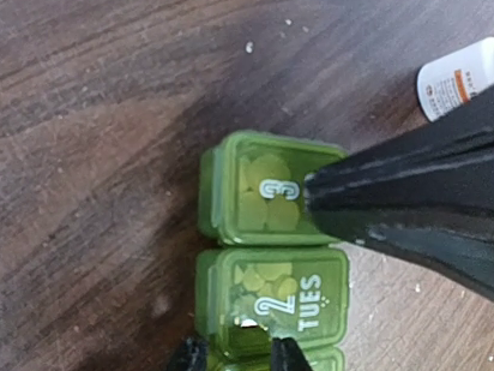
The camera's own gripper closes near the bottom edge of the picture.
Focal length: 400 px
Prompt: Distance from the jaw tips to the small white bottle along the approach axis (metres)? Tell me briefly.
Response: I'd say 0.088 m.

Prompt: Relative to the gripper, is the small white bottle on the left? Write 1 for yes and 0 for no.
Response: 0

Prompt: vertical distance from gripper axis to the small white bottle (end-effector frame) (metres)? Tell me briefly.
Response: Move 0.051 m up.

